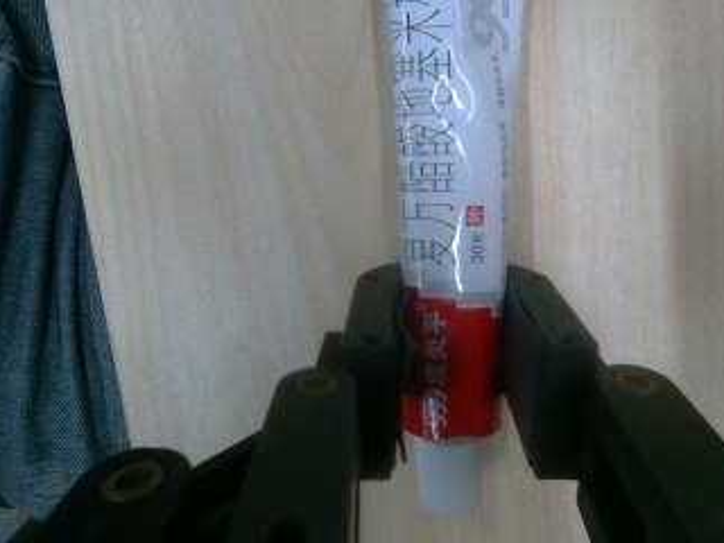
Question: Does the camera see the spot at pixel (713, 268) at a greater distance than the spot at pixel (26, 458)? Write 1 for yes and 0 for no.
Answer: 0

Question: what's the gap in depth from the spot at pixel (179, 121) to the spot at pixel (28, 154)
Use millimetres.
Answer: 78 millimeters farther.

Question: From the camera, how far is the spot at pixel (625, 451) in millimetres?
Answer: Approximately 55 millimeters.

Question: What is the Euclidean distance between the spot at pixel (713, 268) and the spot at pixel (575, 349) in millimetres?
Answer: roughly 60 millimeters

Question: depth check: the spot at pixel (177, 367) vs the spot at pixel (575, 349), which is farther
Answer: The spot at pixel (177, 367), by depth.

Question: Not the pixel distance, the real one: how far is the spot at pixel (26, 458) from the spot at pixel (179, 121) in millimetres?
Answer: Somewhere around 165 millimeters.

